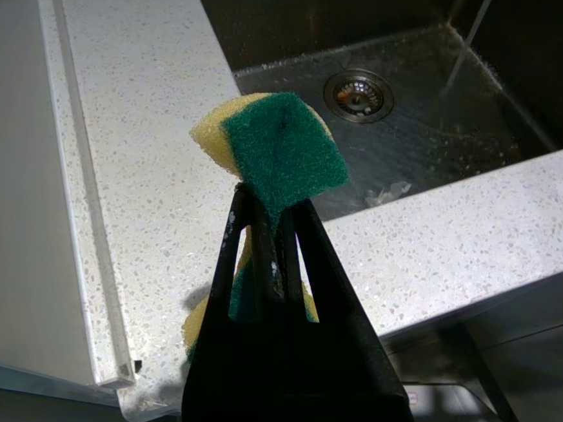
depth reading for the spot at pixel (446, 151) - 69.1cm
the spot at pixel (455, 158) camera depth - 68.7cm
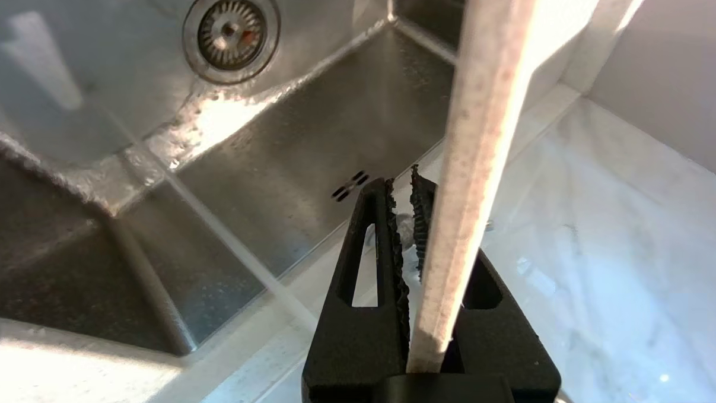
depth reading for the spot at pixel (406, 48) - 55.2cm
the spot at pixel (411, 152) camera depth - 48.6cm
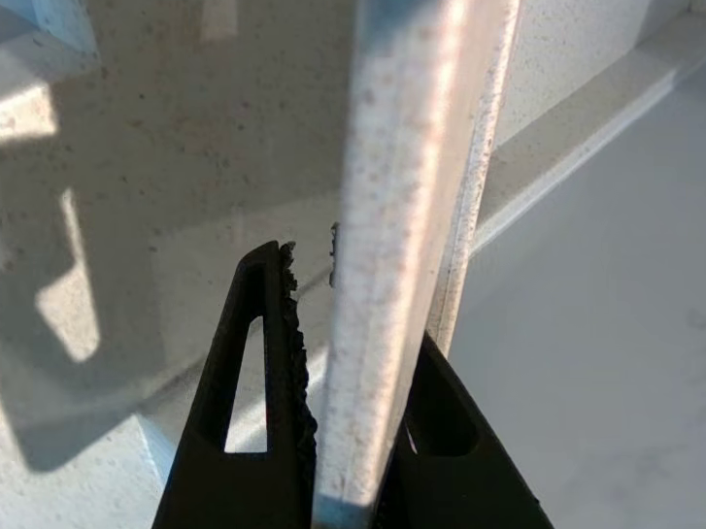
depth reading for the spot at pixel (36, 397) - 23.9cm
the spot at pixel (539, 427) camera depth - 35.0cm
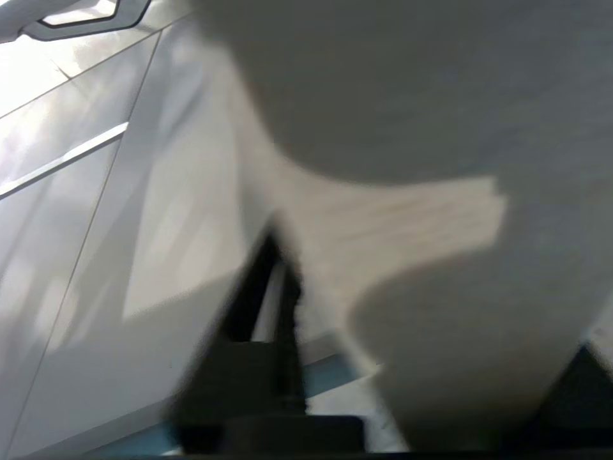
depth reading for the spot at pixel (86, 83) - 67.9cm
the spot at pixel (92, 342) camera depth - 26.6cm
